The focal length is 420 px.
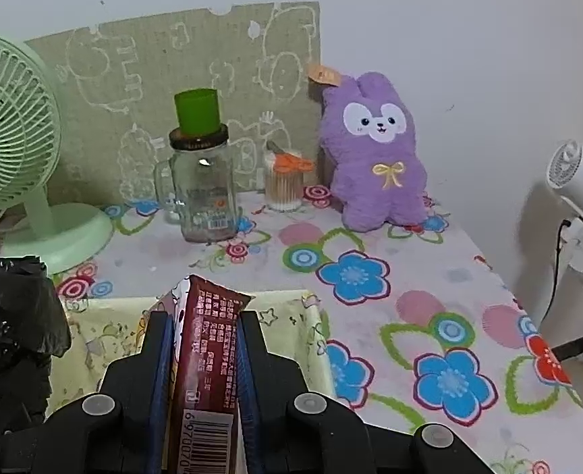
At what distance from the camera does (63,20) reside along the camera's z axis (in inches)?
18.47

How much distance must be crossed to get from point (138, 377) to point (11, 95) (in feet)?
1.223

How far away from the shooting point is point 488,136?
68.7 centimetres

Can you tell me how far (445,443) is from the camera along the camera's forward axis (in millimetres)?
73

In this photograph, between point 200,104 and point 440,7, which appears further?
point 440,7

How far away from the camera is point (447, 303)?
0.429 meters

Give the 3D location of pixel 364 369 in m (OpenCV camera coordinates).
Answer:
(0.069, 0.117, 0.359)

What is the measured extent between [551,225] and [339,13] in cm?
67.2

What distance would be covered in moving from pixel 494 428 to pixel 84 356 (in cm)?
34.6

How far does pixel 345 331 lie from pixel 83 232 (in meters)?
0.375

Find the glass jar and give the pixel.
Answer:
[202, 189]

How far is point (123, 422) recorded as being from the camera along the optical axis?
0.237 feet

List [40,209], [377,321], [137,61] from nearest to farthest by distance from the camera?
[377,321] → [40,209] → [137,61]

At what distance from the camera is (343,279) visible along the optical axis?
46.7 centimetres

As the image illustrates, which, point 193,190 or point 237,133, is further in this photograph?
point 237,133

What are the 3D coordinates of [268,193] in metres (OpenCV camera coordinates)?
(-0.032, -0.062, 0.598)

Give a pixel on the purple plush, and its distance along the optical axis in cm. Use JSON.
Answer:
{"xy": [374, 155], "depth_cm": 52.9}

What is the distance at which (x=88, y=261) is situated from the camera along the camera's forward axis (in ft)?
1.628

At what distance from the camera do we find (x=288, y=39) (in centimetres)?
55.1
